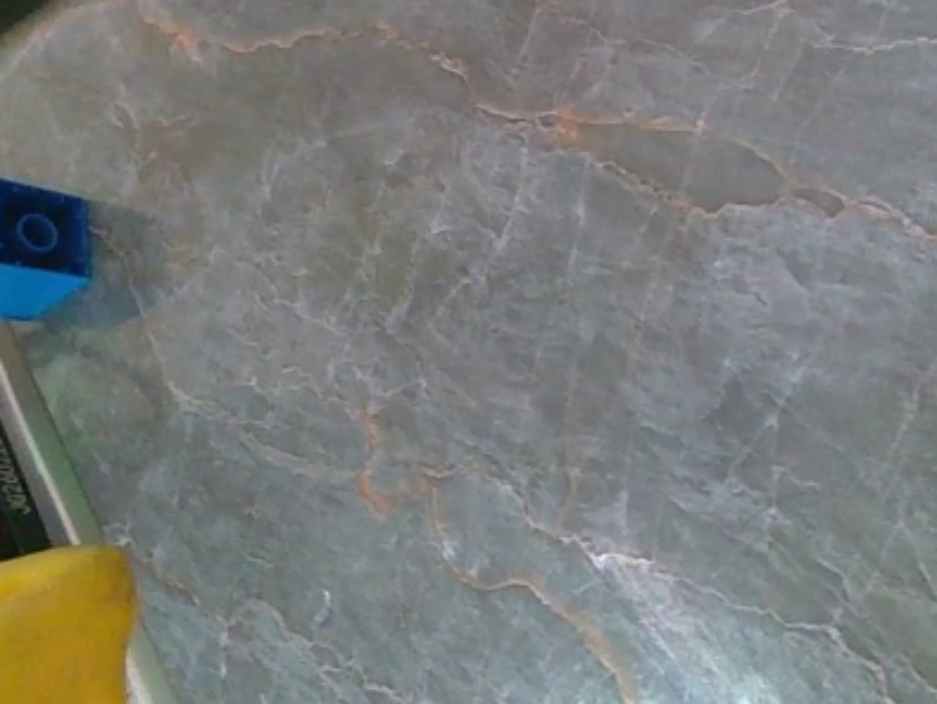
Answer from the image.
From the wrist camera, does the blue lego @ (13, 250) show up left or right of the gripper?
=> Left.
From the tips of the fingers, how far forward along the approach axis is the blue lego @ (13, 250)?
=> Roughly 197 millimeters.
